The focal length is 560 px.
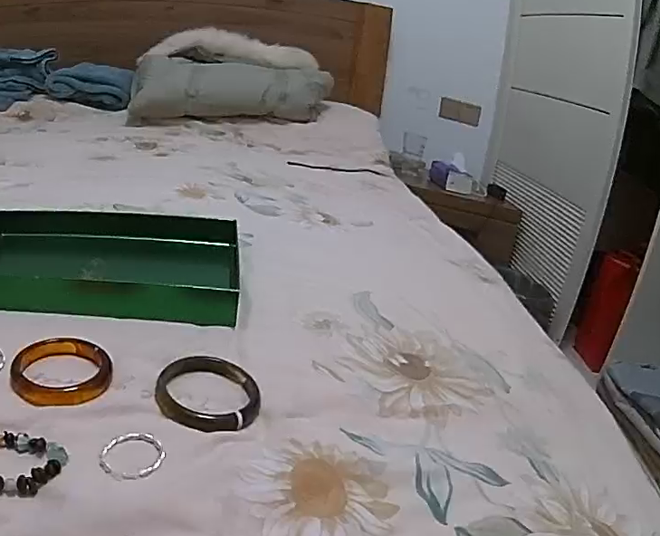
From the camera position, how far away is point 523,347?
22.79 inches

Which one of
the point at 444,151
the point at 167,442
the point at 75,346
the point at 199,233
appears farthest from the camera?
the point at 444,151

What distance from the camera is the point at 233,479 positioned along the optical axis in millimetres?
307

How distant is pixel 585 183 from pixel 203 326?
1402 mm

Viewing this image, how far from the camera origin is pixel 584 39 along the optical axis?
1.500m

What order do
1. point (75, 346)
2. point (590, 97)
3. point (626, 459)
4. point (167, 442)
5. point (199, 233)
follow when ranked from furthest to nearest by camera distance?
point (590, 97)
point (199, 233)
point (626, 459)
point (75, 346)
point (167, 442)

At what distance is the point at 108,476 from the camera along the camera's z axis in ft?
0.939

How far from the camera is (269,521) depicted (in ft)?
0.921

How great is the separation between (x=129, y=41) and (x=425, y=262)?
151.2 cm

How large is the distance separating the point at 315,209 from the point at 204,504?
66.9 centimetres

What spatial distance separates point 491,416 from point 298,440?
0.171 m

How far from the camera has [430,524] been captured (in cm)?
30.2

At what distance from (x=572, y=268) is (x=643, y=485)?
1246 mm

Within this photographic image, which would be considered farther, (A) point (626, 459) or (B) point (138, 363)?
(A) point (626, 459)

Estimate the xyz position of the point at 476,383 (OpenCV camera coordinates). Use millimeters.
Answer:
(131, 93, 470)

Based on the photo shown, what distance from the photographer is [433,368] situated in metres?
0.479

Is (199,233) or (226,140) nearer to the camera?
(199,233)

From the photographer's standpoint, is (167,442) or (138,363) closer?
(167,442)

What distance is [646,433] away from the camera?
115.0cm

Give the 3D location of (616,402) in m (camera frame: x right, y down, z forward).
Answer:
(0.768, 0.289, 1.289)

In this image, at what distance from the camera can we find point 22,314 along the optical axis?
1.425 ft

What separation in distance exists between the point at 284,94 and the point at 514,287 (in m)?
0.864

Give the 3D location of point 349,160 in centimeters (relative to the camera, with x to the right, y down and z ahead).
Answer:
(5.9, -27.2, 140.3)
